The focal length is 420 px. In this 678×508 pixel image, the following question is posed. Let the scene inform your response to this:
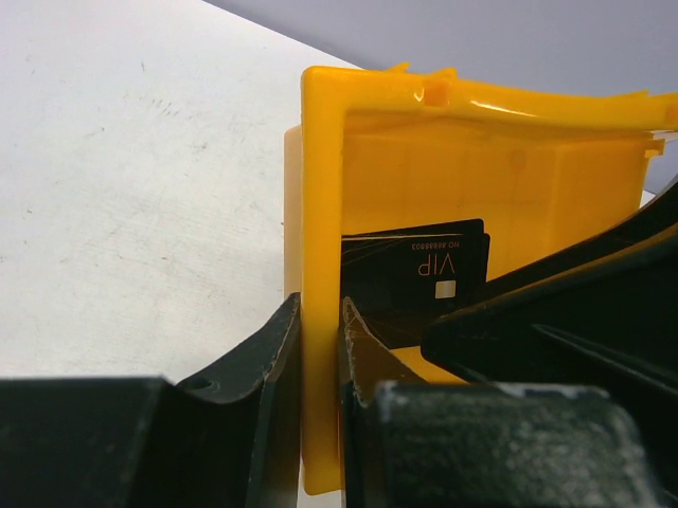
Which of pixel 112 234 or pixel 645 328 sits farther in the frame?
pixel 112 234

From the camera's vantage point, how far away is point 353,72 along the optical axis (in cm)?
10.3

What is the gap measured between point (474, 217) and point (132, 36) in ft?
1.631

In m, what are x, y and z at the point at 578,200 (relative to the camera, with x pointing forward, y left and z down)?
(0.204, -0.120, -0.029)

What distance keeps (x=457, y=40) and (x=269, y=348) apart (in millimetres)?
681

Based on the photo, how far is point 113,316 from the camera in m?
0.316

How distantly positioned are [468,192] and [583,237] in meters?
0.065

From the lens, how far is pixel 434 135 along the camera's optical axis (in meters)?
0.177

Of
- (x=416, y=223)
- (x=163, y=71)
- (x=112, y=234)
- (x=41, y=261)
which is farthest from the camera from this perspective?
(x=163, y=71)

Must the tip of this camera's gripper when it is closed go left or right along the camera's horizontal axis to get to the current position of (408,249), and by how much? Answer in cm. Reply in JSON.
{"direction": "right", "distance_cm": 3.7}

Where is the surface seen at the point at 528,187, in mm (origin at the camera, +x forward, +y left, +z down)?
(206, -95, -35)

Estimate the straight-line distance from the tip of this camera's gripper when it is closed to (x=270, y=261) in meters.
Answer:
0.254

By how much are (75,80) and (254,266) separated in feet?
0.907

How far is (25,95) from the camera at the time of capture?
0.394 meters

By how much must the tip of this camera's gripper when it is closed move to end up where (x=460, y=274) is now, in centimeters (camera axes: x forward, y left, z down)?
(4.8, -6.3, -1.0)

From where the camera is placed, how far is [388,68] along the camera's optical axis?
685mm

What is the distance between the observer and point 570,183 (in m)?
0.205

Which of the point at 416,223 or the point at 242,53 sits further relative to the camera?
the point at 242,53

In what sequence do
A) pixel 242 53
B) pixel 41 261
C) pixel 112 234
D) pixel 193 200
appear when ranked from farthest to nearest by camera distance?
pixel 242 53
pixel 193 200
pixel 112 234
pixel 41 261

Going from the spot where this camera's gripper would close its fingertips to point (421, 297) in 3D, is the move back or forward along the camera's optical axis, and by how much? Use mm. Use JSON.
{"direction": "forward", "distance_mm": 44}

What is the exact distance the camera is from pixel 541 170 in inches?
8.06

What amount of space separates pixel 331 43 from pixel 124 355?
0.565m

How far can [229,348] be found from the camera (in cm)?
33.6

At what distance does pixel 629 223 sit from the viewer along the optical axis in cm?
17.0

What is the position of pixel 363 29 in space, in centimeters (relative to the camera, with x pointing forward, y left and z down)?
(63.8, -4.2, -35.4)

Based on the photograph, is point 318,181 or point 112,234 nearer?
point 318,181

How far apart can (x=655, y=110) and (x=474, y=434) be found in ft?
0.472
